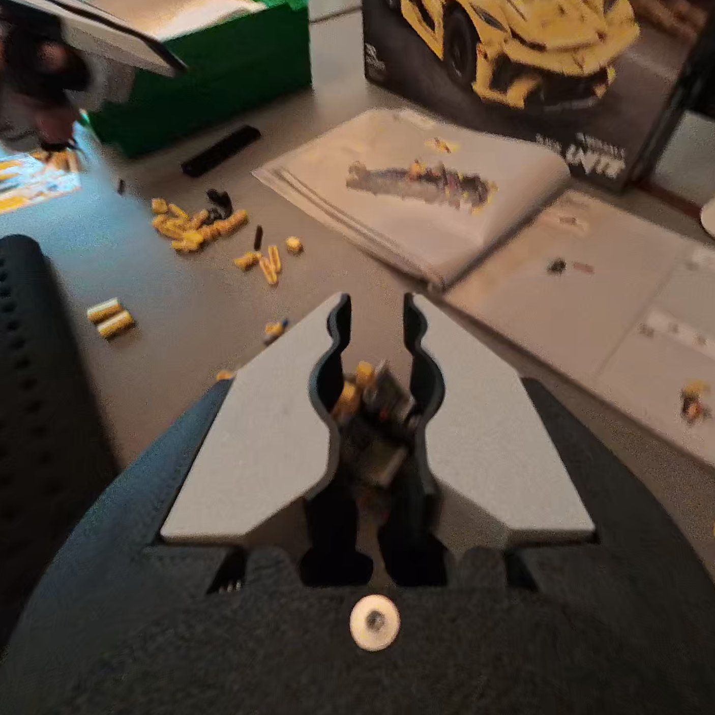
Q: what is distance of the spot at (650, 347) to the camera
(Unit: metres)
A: About 0.279 m.
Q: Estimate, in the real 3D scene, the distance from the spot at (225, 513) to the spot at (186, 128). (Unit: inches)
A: About 22.0 in.
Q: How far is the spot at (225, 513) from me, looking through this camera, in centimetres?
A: About 6.9 cm.
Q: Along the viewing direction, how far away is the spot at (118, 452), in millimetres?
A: About 281 mm.
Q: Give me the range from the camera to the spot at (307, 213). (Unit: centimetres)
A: About 40.3 cm.
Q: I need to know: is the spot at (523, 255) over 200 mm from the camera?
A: Yep.
